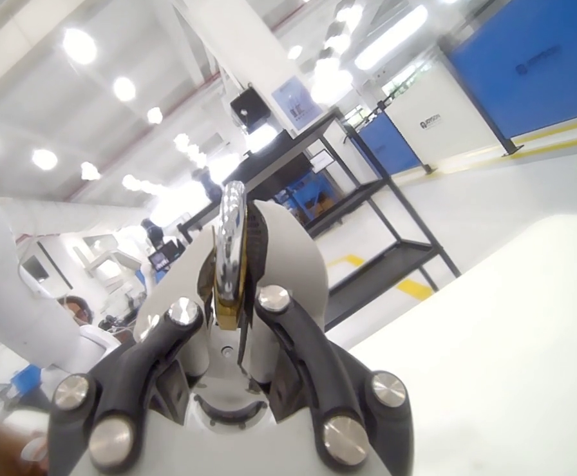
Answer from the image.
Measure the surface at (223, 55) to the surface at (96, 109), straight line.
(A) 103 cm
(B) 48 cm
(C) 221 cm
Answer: (C)
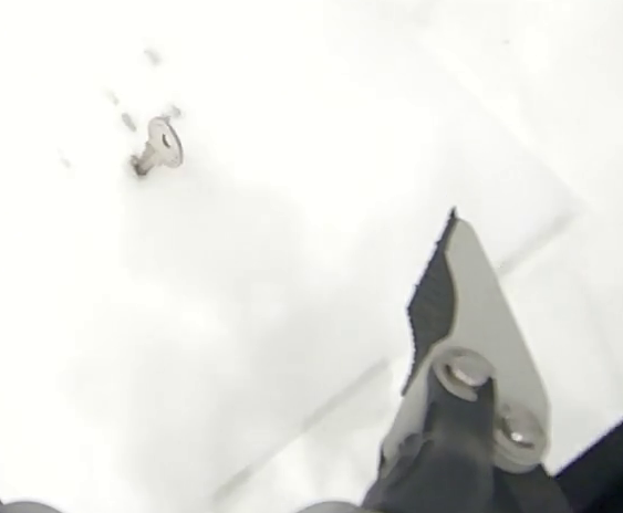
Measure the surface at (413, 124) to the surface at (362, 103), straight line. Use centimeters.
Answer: 2 cm.
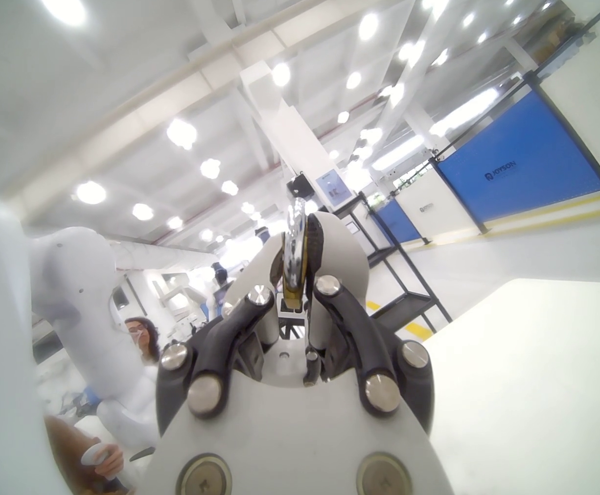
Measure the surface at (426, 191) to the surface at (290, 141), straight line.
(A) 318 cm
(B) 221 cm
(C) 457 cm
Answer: (B)
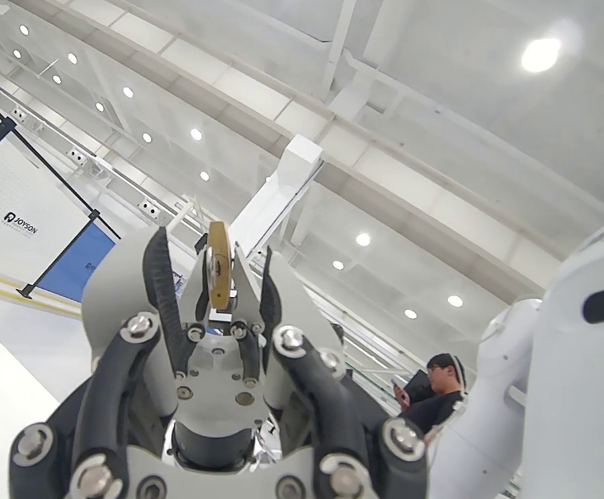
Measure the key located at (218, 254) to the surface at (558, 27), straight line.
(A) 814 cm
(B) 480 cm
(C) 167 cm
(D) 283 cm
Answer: (B)
